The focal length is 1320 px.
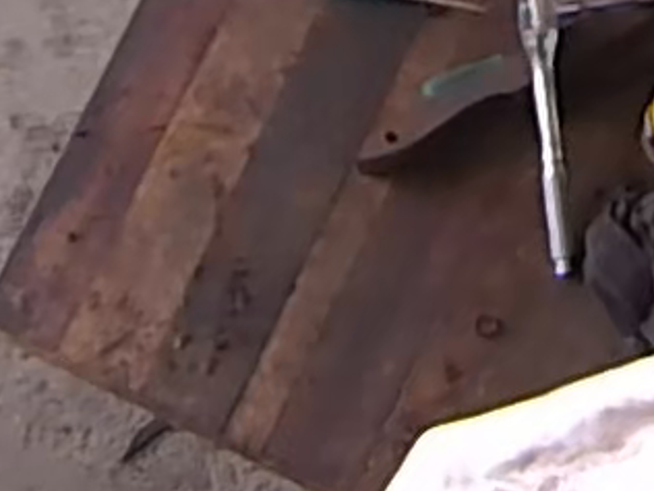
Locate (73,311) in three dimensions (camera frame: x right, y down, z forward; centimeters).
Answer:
(-18.0, 4.7, 92.4)

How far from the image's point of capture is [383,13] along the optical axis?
96.8 centimetres

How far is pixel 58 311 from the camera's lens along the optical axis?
0.924 metres

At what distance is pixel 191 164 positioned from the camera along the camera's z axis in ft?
3.101

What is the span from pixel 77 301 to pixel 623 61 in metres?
0.413

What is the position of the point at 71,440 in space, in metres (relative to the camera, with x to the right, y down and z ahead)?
(-0.311, 0.237, 1.578)

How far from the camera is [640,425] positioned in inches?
11.95

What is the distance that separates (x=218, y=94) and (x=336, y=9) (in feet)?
0.342

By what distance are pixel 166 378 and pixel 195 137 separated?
0.575 feet

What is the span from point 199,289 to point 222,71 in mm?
161

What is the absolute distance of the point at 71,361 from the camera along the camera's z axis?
91.8cm

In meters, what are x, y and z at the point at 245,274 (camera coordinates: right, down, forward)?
(-0.058, 0.020, 0.925)

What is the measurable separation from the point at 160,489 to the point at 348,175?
736mm

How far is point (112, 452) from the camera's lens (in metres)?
1.576

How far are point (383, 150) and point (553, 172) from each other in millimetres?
116

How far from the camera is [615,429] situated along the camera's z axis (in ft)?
1.001

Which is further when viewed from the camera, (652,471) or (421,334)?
(421,334)

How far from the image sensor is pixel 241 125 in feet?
3.120

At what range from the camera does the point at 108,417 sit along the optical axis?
5.189 feet
